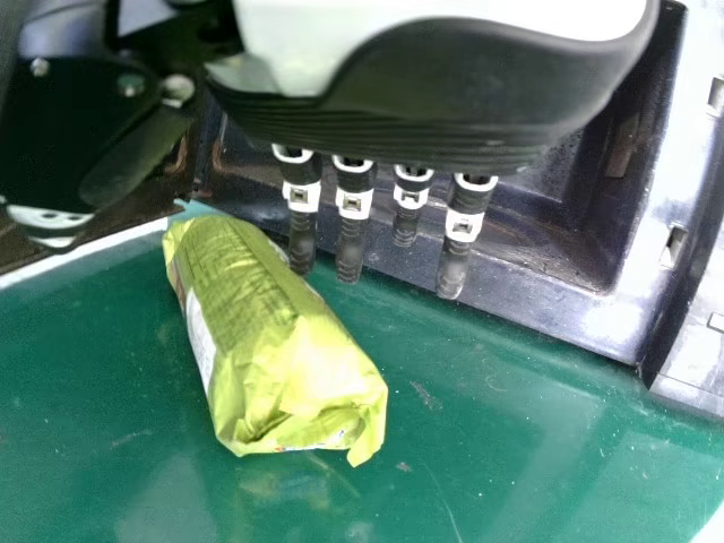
What depth does the camera see the surface at [470, 463] at?
Answer:
Approximately 143 millimetres
What depth does the camera see the surface at [163, 281] at?
Answer:
Approximately 215 millimetres
What depth does the camera see the surface at [582, 208] at?
Answer:
Approximately 471 millimetres
What depth does the camera see the surface at [563, 259] at?
Answer:
Approximately 296 millimetres
What depth does the camera see the surface at [352, 501] at?
Answer:
Approximately 117 millimetres
What depth does the camera see the surface at [701, 376] at?
Answer:
Approximately 177 millimetres
Along the viewing direction, how far away is the surface at [180, 152]?
Answer:
Approximately 284 millimetres
